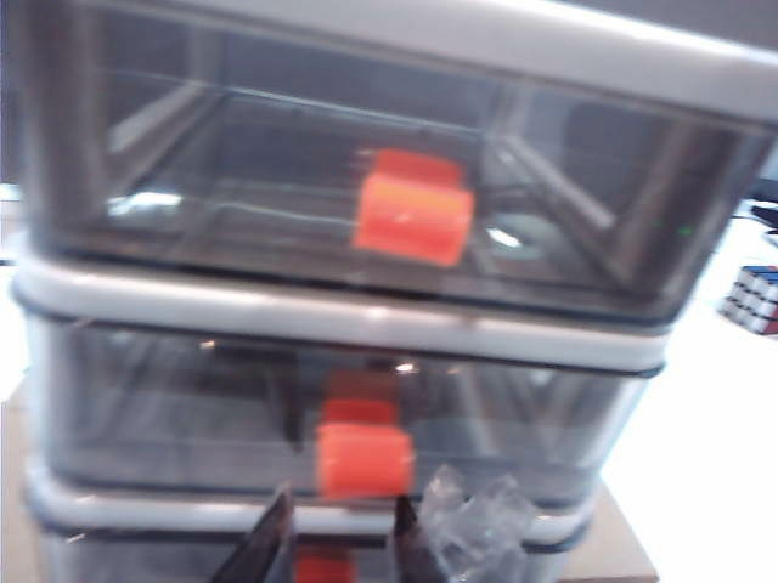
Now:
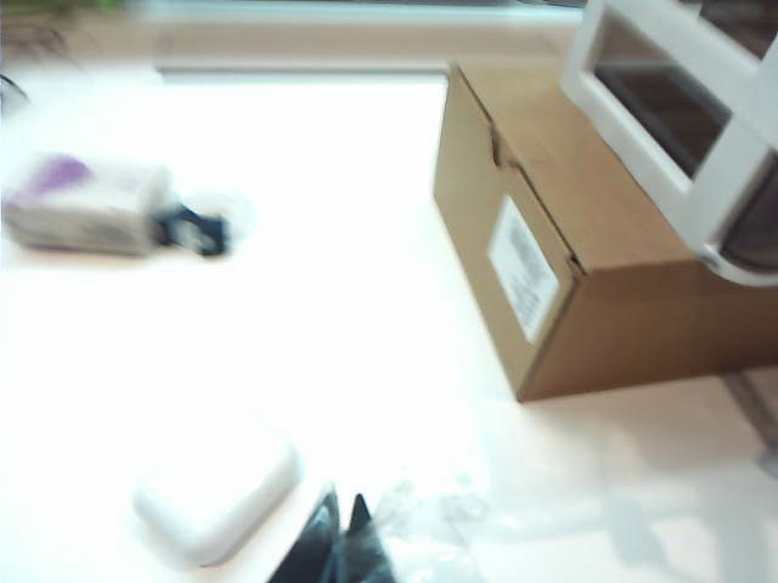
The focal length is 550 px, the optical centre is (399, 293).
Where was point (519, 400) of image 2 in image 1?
out of view
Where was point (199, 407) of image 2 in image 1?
out of view
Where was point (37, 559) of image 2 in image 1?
out of view
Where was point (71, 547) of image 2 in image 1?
out of view
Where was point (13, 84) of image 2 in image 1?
out of view
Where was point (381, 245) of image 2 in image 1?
out of view
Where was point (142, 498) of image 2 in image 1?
out of view
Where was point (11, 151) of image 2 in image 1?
out of view
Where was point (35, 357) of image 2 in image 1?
out of view
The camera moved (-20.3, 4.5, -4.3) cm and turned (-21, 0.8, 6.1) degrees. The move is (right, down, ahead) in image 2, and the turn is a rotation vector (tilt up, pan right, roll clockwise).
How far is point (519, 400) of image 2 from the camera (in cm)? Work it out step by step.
Same point in image 1: out of view, so can't triangulate
Estimated depth ~ 26.4 cm
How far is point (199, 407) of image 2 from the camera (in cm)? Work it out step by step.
Same point in image 1: out of view, so can't triangulate
Estimated depth ~ 24.4 cm
